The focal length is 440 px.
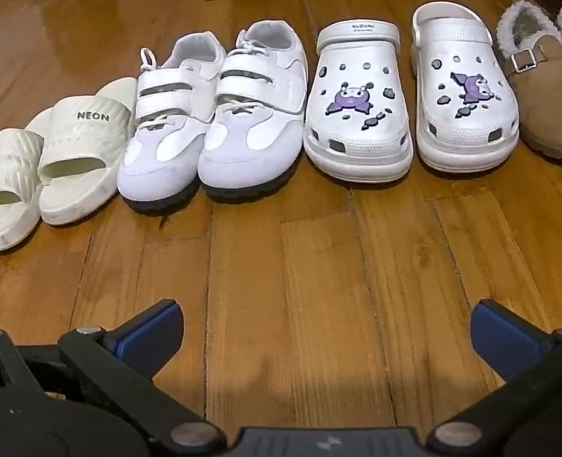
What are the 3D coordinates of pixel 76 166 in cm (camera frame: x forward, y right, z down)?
(46.0, -23.0, -6.5)

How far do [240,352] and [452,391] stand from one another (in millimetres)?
158

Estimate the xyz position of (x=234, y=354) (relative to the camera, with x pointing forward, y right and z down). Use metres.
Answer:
(0.332, -0.037, 0.096)

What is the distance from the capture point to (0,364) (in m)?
0.074

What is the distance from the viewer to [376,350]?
12.31 inches

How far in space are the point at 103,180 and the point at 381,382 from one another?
34.3 cm

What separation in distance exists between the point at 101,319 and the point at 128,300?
3.1cm

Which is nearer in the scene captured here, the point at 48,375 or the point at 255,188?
the point at 48,375

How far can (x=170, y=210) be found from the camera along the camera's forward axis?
445mm

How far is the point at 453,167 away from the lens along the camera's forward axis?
379 mm

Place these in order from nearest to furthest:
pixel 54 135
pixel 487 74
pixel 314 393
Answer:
1. pixel 314 393
2. pixel 487 74
3. pixel 54 135

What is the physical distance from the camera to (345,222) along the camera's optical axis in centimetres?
39.5

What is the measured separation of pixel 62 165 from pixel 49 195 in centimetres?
3.7

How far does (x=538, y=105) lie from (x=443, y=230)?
16.5cm

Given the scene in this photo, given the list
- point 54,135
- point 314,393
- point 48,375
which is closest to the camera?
point 48,375

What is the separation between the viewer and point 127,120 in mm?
505

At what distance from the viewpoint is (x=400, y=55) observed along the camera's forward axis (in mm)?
563

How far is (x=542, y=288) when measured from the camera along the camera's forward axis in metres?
0.312

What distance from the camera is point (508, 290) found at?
12.58 inches

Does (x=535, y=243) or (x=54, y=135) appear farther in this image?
(x=54, y=135)

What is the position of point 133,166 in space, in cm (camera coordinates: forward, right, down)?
(42.8, -14.8, -5.9)

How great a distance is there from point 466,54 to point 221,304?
327 millimetres

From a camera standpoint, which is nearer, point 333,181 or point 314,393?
point 314,393
